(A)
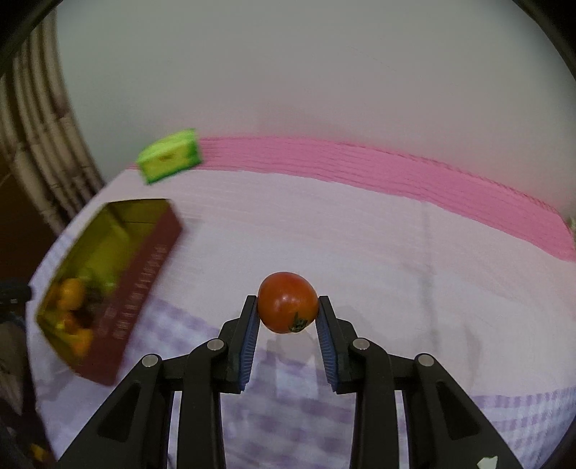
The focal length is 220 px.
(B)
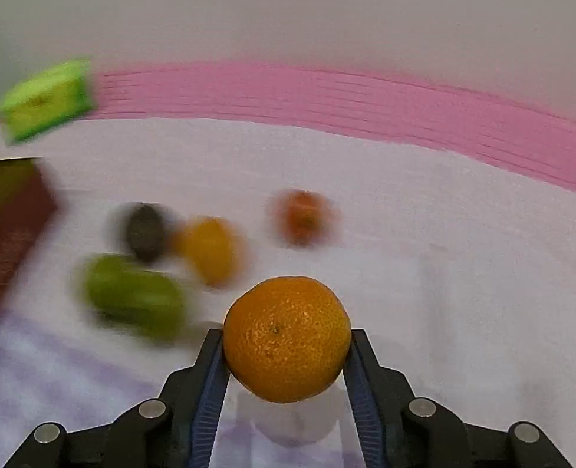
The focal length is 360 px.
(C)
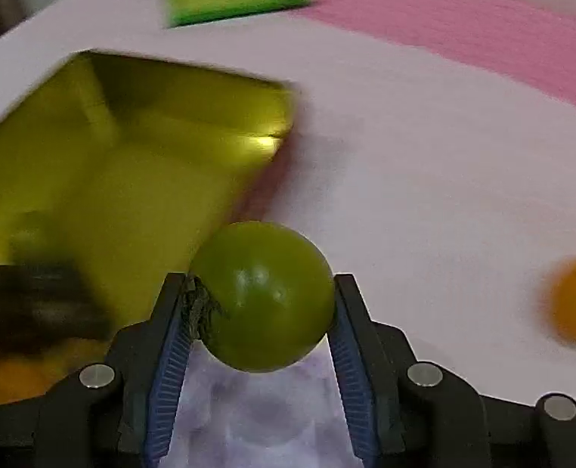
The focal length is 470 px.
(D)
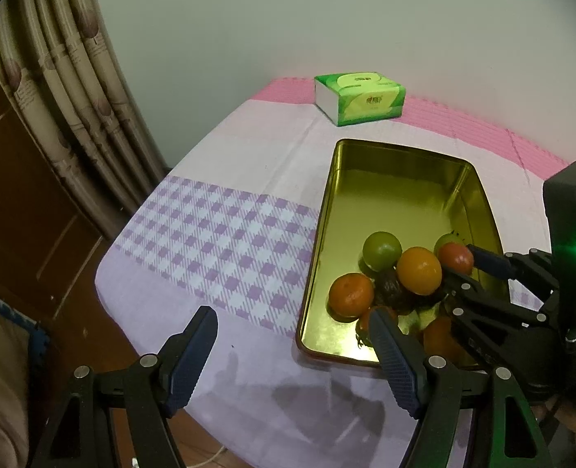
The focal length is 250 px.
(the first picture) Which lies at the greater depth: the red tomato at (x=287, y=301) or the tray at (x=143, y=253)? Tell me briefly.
The tray, it's more distant.
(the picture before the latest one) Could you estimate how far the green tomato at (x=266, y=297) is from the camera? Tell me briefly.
It's roughly 0.101 metres from the lens.
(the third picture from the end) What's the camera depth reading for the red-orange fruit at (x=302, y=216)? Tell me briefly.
About 0.209 metres from the camera.
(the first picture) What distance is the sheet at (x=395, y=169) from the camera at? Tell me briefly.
About 0.322 metres.
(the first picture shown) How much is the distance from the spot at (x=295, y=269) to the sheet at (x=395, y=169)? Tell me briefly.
About 0.248 metres, straight-line.
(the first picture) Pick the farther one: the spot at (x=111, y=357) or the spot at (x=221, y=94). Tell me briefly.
The spot at (x=221, y=94) is deeper.
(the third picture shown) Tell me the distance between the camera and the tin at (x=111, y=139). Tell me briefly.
0.295 metres.
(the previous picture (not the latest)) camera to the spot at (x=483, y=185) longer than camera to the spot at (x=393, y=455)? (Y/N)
Y
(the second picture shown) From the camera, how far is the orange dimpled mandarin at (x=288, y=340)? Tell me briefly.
Estimated at 0.099 metres.
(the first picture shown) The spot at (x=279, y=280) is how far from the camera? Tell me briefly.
0.110 metres or so.
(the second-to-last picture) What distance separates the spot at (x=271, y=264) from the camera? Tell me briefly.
Roughly 0.103 metres from the viewpoint.
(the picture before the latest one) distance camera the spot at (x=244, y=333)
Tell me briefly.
I'd estimate 0.102 metres.
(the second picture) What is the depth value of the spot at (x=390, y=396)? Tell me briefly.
Around 0.081 metres.
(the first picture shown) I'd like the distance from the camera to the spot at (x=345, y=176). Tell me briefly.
Somewhere near 0.320 metres.
